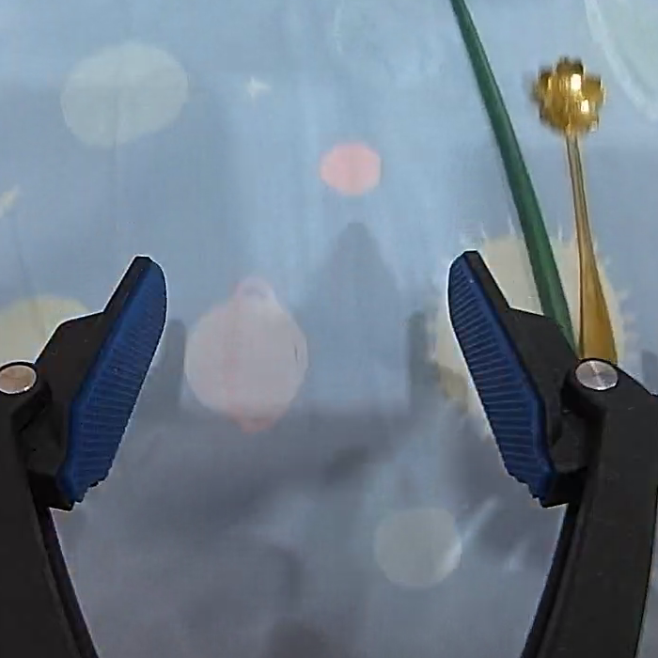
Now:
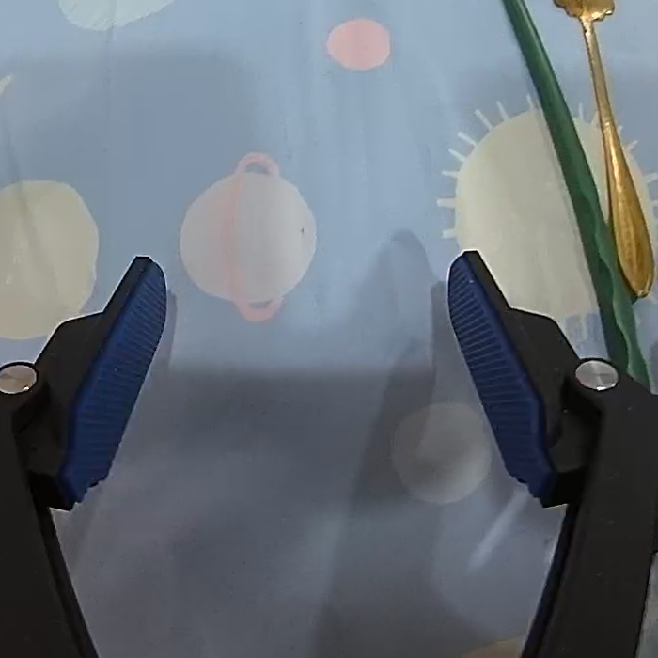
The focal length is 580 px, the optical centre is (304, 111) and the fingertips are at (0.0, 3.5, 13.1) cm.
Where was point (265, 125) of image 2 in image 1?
[261, 249]
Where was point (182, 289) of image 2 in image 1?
[186, 400]
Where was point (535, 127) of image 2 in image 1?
[514, 249]
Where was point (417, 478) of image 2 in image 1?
[401, 566]
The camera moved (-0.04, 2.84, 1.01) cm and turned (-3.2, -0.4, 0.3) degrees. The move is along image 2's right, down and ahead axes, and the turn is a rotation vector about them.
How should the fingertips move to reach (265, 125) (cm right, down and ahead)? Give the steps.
In image 1: (261, 249)
Lens distortion: small
With the camera's turn undone = (261, 249) rotated by (3.2, 0.4, -0.3) degrees = (266, 215)
Shift in y = 215 - 125 = 90 px
Pixels from centre = 215 - 111 = 104 px
Depth = (focal length * move down - pixels from centre * move ahead) / shift = (580 * 2.84 - 104 * 1.01) / 90 = (1647.2 - 105.04) / 90 = 1542.16 / 90 = 17.1 cm
Right of the camera = (x - centre x) * depth / focal length = (265 - 304) * 17.1 / 580 = -1.1 cm
Down from the camera = (y - centre y) * depth / focal length = (125 - 111) * 17.1 / 580 = 0.4 cm
Offset = (right, down, depth) - fingertips = (-1.1, 0.4, 17.1) - (0.0, 3.5, 13.1) = (-1.1, -3.1, 4.0) cm
Between the fingers? no
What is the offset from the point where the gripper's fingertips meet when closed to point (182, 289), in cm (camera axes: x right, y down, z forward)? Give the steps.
In image 1: (186, 400)
Lens distortion: too large to triangulate
Estimated depth: about 13.8 cm
Right of the camera: about -3.0 cm
Down from the camera: about 4.5 cm
Offset = (right, down, depth) - fingertips = (-3.0, 4.5, 13.8) - (0.0, 3.5, 13.1) = (-3.0, 1.0, 0.7) cm
Between the fingers? maybe
